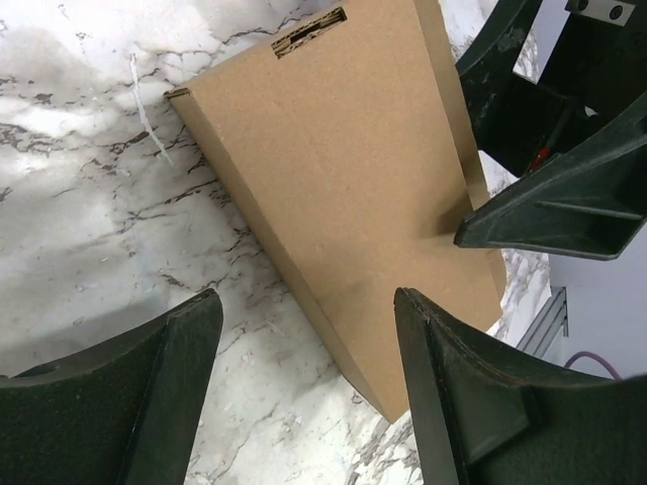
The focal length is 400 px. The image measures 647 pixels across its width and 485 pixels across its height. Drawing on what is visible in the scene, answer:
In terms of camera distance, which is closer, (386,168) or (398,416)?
(386,168)

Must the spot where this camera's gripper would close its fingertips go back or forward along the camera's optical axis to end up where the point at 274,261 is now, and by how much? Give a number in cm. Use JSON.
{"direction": "forward", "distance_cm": 4.4}

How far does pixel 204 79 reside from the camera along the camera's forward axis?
0.119 meters

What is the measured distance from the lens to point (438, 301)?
0.642ft

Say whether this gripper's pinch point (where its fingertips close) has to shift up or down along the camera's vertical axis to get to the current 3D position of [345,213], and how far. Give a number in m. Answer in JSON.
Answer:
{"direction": "up", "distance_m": 0.032}

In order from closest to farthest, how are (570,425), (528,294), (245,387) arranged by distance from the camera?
(570,425) < (245,387) < (528,294)

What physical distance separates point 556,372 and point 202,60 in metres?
0.173

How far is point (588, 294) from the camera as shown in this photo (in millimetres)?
638

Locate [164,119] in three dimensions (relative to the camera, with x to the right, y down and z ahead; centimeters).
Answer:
(-6.6, -5.2, 16.0)

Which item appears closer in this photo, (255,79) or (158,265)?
(255,79)

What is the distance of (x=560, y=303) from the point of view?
66.9 cm

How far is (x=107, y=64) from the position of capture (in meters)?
0.143

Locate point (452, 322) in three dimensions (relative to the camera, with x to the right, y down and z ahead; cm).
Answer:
(3.3, 2.0, 10.5)

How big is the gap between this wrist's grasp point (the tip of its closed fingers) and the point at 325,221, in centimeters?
2.9

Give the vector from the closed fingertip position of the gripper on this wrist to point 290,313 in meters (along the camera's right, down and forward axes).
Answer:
(-0.013, 0.017, 0.065)

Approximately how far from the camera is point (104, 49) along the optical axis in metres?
0.143

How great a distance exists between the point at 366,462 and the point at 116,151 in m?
0.244

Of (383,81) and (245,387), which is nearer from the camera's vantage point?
(383,81)

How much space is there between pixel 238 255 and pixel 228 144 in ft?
0.237

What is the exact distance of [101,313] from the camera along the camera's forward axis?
0.144 meters

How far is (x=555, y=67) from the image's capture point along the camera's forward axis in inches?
8.45

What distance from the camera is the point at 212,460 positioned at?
18.1 cm

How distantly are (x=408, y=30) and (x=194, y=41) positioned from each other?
90 millimetres

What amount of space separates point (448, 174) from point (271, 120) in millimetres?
88

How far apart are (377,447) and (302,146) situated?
9.02 inches

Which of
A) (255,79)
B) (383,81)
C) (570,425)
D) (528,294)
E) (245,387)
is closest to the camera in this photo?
(570,425)

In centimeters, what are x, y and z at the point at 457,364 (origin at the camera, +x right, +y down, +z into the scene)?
(2.7, 2.4, 8.2)
